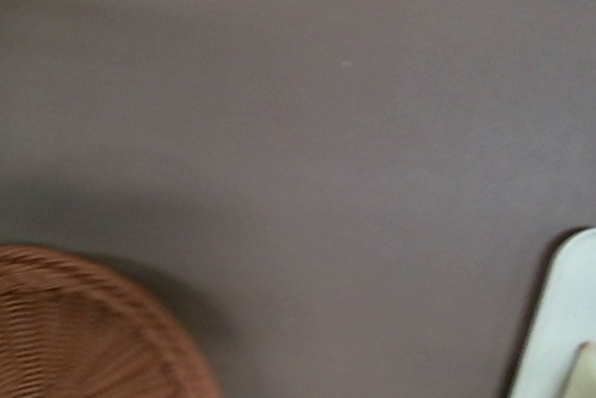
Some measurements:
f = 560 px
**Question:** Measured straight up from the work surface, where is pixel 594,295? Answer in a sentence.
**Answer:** Relative to the work surface, the height of pixel 594,295 is 0 cm.

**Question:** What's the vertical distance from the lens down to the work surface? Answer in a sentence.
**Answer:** The lens's height over the work surface is 42 cm.

